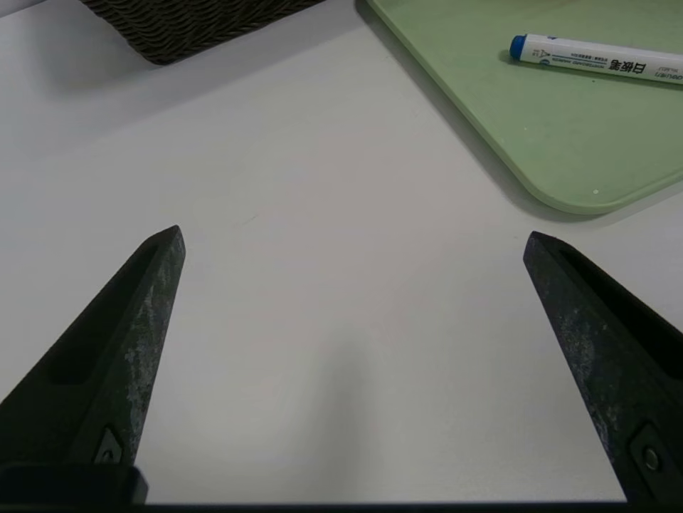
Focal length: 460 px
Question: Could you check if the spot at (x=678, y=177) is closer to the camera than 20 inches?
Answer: yes

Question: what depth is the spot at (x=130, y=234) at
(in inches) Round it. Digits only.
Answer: 11

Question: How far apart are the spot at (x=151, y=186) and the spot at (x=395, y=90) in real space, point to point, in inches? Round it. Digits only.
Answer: 7

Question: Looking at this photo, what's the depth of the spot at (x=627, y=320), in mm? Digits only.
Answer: 95

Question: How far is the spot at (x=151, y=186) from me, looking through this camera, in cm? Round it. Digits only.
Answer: 30

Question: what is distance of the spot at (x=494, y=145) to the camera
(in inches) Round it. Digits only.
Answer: 11

